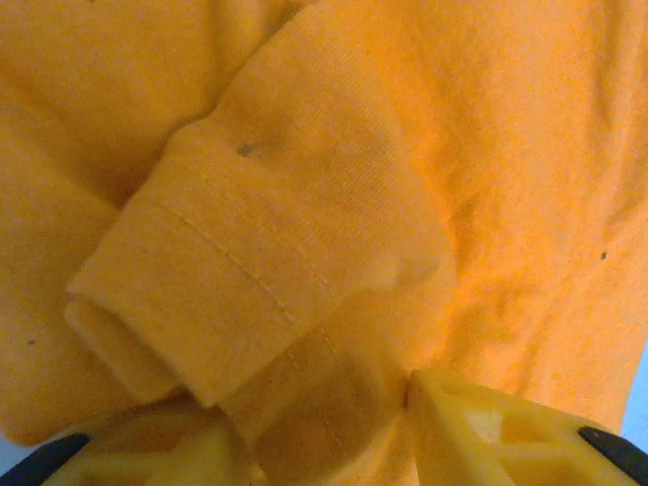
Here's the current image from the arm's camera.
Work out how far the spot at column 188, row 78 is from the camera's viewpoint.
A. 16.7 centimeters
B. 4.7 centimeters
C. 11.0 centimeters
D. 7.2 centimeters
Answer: D.
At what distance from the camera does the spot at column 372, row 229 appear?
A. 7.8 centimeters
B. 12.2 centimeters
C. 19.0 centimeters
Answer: A.
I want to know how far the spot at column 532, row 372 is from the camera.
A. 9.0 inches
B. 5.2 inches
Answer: B.
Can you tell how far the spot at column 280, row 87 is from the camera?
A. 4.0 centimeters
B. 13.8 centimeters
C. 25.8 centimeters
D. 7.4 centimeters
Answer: D.
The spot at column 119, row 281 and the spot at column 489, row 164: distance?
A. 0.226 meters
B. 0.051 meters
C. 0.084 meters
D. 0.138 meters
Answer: C.
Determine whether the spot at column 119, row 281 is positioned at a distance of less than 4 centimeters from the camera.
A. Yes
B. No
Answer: B.
